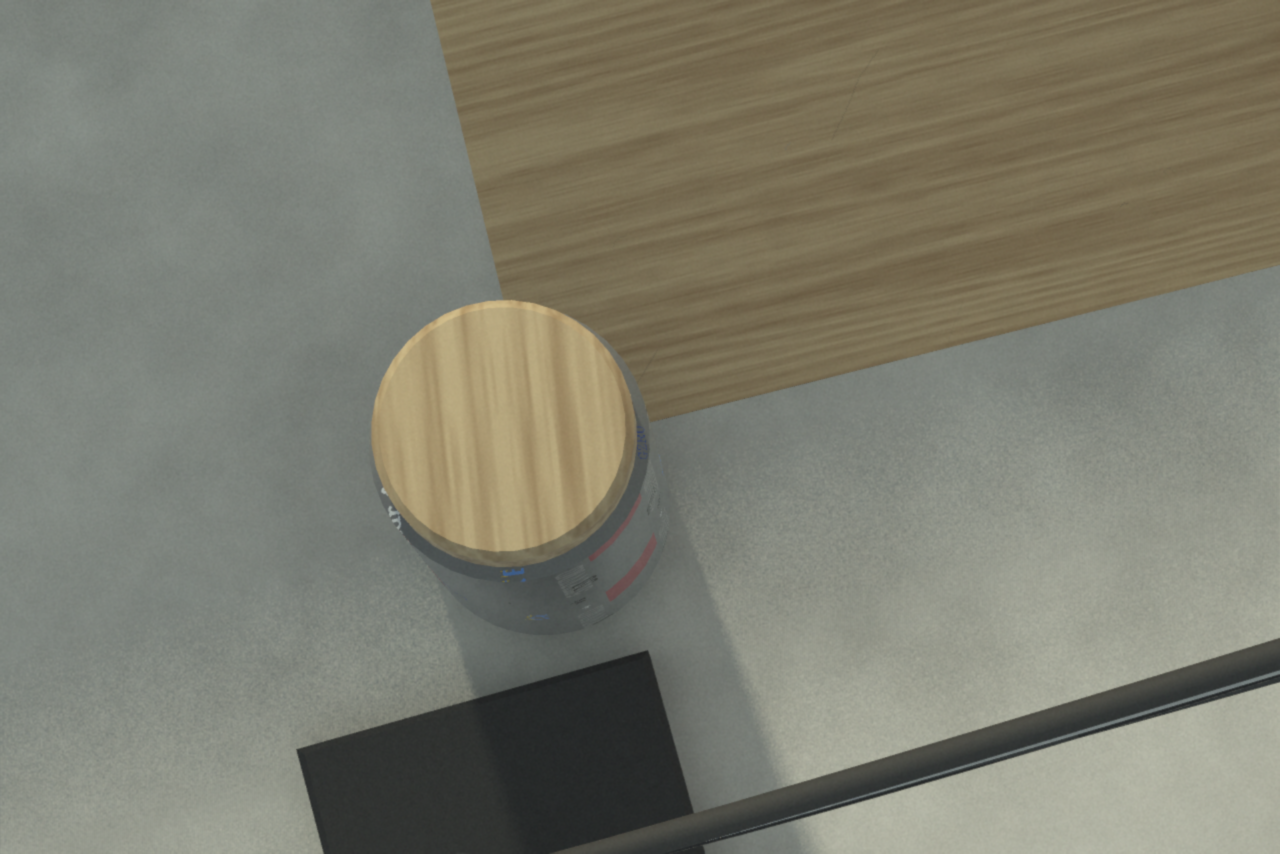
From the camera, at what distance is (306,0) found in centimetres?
108.2

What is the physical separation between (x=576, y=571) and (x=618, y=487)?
0.114 feet

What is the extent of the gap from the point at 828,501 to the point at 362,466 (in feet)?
0.402

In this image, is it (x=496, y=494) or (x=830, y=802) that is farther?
(x=496, y=494)

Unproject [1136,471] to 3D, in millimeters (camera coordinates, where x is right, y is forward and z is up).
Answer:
(129, 1052, -12)

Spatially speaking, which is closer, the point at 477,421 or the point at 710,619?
the point at 477,421

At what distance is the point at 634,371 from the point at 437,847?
0.135 meters

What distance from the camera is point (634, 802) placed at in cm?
103.0

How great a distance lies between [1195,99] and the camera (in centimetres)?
106.6

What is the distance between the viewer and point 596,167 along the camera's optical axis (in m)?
1.071

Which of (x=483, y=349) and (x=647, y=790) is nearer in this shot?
(x=483, y=349)

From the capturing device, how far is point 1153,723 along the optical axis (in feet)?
3.418

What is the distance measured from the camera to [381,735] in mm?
1036

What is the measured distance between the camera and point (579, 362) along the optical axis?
36.09 inches

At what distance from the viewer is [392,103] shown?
1.077m

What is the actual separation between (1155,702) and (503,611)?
0.736 ft

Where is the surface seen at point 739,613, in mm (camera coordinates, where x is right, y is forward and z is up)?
(26, 1051, -49)
